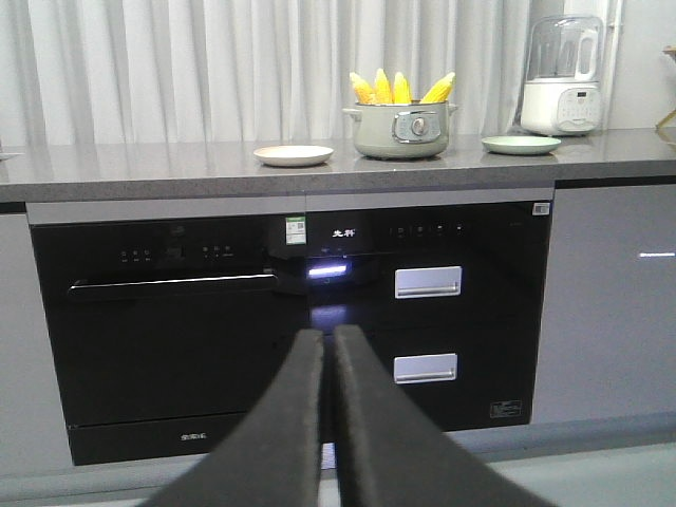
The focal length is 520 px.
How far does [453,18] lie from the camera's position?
165.5 centimetres

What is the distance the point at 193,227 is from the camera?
3.753 feet

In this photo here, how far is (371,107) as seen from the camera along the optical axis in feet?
4.096

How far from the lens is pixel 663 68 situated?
1794 millimetres

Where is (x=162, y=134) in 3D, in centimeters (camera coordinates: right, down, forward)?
(-52.9, -31.1, 169.9)

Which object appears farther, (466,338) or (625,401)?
(625,401)

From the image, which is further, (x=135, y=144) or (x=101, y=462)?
(x=135, y=144)

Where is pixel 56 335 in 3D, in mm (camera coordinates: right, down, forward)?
(-589, 229, 1154)

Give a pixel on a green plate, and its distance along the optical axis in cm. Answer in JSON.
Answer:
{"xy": [520, 144], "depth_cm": 140.8}

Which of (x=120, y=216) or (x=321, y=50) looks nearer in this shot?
(x=120, y=216)

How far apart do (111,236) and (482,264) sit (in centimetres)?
84.7

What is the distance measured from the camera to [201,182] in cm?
111.3

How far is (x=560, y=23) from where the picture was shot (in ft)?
5.311

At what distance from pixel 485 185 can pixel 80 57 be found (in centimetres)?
127.2

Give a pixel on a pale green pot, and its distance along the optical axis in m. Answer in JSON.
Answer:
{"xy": [401, 131], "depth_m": 1.220}

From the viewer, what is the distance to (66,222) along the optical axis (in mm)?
1102

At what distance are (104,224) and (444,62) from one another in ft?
3.846

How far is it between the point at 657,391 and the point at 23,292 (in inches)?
63.18

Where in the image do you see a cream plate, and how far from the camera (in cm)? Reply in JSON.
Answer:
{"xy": [293, 155], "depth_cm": 130.2}

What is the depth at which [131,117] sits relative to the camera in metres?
1.681
